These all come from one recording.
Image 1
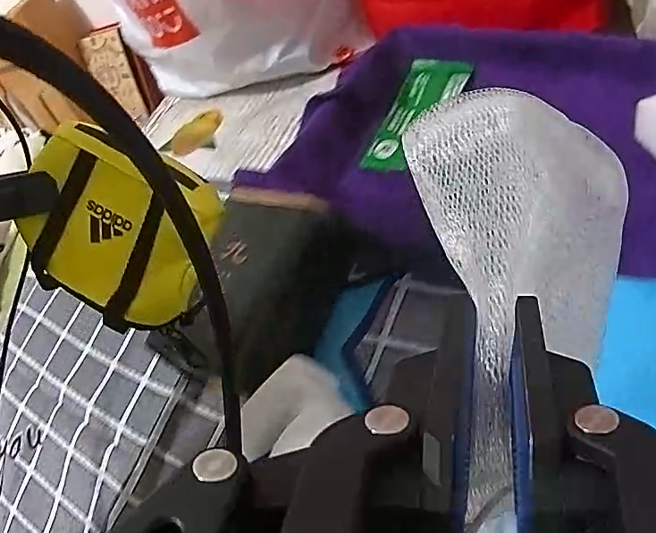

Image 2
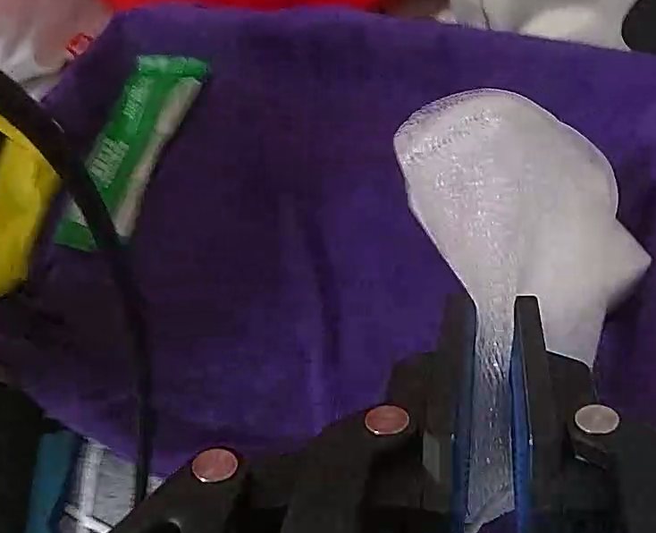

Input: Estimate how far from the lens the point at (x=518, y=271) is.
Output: I'd say 12.2 cm.
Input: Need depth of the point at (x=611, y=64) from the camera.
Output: Its depth is about 19.1 cm.
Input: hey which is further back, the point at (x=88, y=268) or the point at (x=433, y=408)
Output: The point at (x=88, y=268) is more distant.
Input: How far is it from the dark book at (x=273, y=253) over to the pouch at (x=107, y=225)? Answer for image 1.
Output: My estimate is 10.3 cm.
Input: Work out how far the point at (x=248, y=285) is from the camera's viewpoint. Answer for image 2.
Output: I'd estimate 23.5 cm.
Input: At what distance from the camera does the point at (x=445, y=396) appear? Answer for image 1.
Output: Somewhere near 8.6 cm.
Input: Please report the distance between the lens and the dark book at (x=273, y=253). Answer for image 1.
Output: Roughly 31.2 cm.
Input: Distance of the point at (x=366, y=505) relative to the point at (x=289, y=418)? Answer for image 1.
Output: That's roughly 19.2 cm.
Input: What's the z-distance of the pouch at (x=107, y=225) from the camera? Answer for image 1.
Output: Maybe 23.8 cm.
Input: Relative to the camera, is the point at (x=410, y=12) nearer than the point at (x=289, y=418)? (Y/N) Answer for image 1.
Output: N
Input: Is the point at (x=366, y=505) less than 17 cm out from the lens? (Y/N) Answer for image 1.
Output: Y
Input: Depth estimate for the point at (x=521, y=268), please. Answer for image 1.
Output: Around 12.3 cm.
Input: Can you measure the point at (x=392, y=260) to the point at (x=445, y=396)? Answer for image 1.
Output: Roughly 25.2 cm in a straight line.
